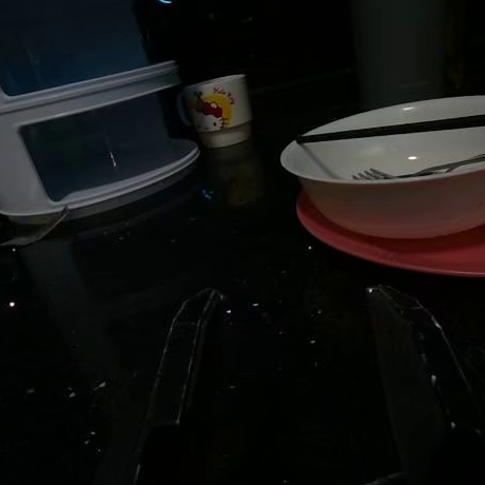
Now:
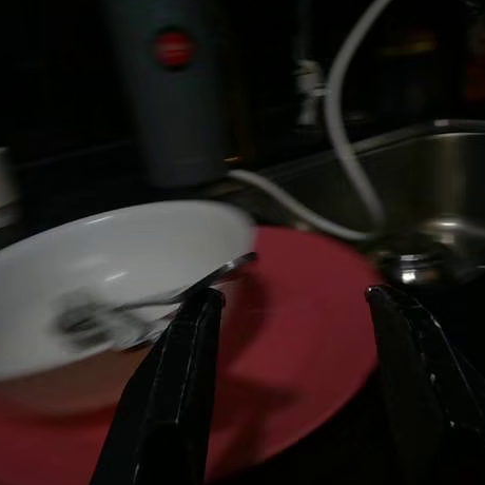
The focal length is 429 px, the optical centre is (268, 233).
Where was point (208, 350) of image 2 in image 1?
on the gripper
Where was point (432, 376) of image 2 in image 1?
on the gripper
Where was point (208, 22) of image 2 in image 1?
out of view
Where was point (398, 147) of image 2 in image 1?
out of view
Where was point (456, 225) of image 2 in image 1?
out of view
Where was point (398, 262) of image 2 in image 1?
out of view
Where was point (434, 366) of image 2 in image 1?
on the gripper
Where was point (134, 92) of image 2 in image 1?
[364, 16]
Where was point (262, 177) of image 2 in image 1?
hidden
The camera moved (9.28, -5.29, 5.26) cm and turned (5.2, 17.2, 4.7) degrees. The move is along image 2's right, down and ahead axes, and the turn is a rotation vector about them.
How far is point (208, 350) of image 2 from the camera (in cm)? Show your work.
Match in image 1: it moves with the camera, so can't triangulate
Estimated depth ≈ 8.7 cm
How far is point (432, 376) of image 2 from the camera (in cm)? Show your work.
Match in image 1: it moves with the camera, so can't triangulate
Estimated depth ≈ 7.2 cm
